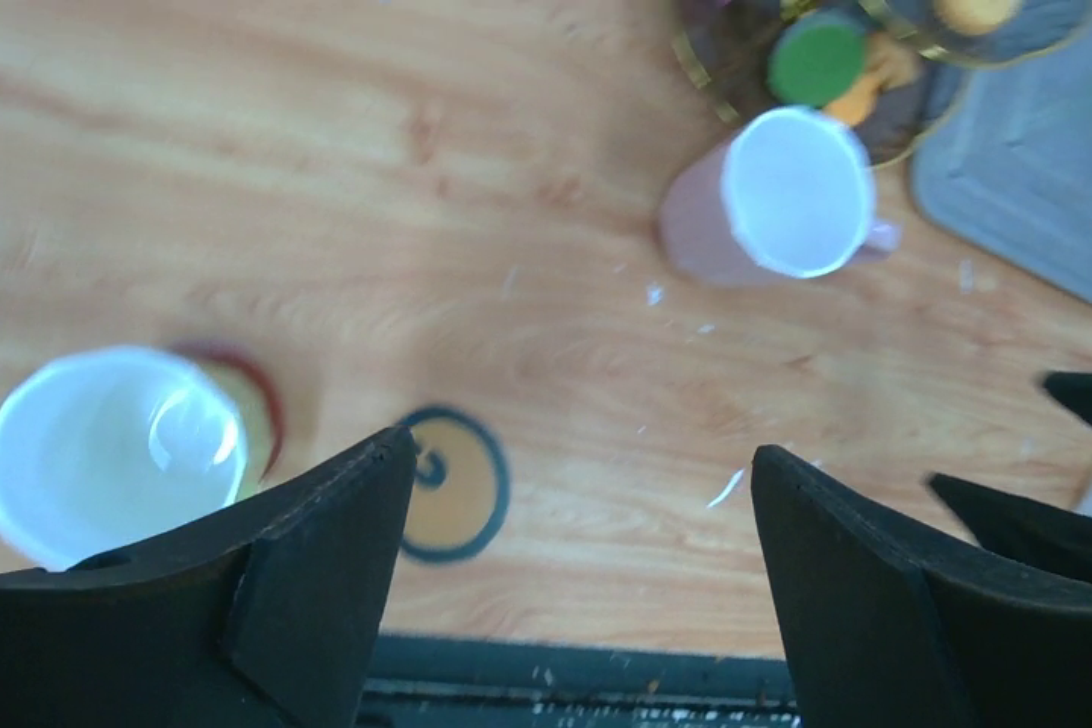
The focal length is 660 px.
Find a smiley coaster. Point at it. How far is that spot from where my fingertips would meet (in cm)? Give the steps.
Where the fingertips would meet: at (581, 452), depth ≈ 14.9 cm
Smiley coaster: at (458, 504), depth ≈ 38.4 cm
Forward = object depth − fingertip depth = 38.4 − 14.9 = 23.5 cm
Right of the fingertips ≈ -7.3 cm
Down from the fingertips ≈ 6.0 cm
Distance = √(forward² + right² + down²) = √(23.5² + (-7.3)² + 6.0²) = 25.3 cm
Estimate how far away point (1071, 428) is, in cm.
52.2
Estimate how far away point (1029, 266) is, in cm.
50.1
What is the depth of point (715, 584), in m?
0.433
